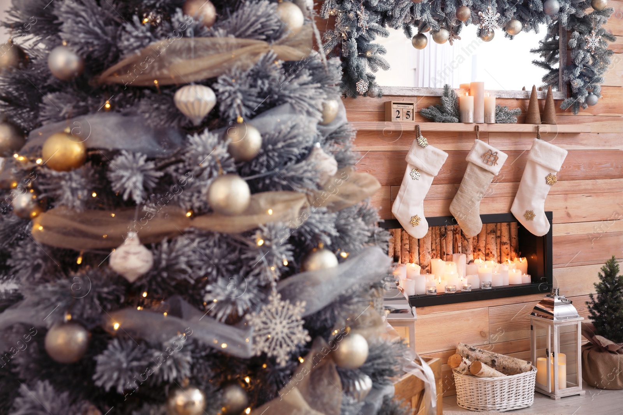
i need the depth for the white metal lantern at (556,346)
I need it in meters.
Answer:
2.80
What is the maximum extent of the beige burlap stocking at (476,185)? I need it in meters.
Answer:
0.42
Let me know the length of the white metal lantern at (556,346). I need it in meters.
Answer:
0.52
Compared to 0.06m, is the silver snowflake ornament at (278,328) wider? Reply YES or NO.
Answer:
YES
